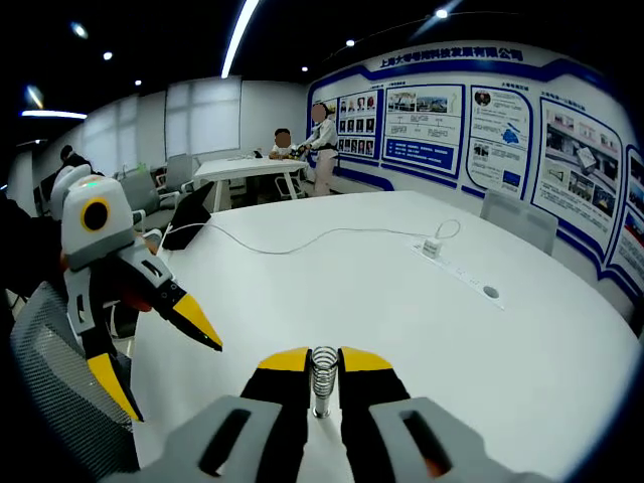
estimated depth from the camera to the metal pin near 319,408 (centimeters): 14.4
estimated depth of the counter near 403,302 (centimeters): 30.9
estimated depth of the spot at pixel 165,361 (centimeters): 17.7
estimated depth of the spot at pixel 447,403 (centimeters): 15.6
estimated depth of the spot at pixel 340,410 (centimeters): 16.3
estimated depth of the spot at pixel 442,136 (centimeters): 181.9
